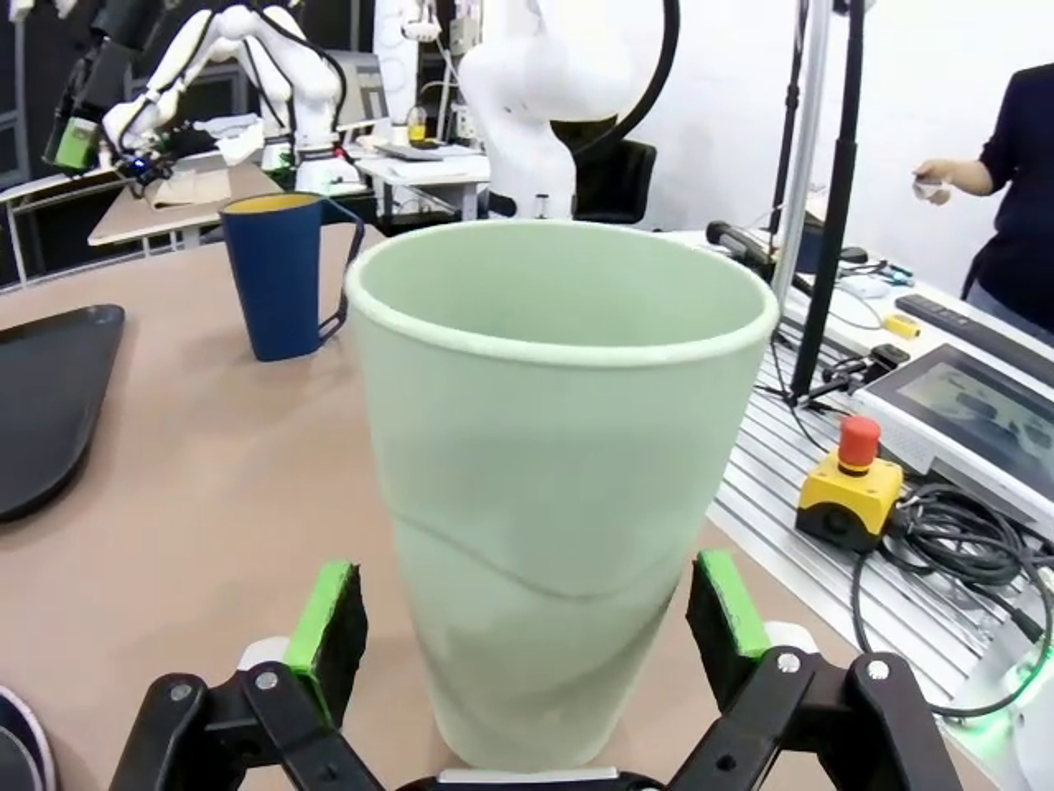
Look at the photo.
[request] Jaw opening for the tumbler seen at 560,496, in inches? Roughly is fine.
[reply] About 3 in, judging by the image.
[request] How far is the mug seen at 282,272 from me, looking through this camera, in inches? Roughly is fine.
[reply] Its depth is about 15 in.
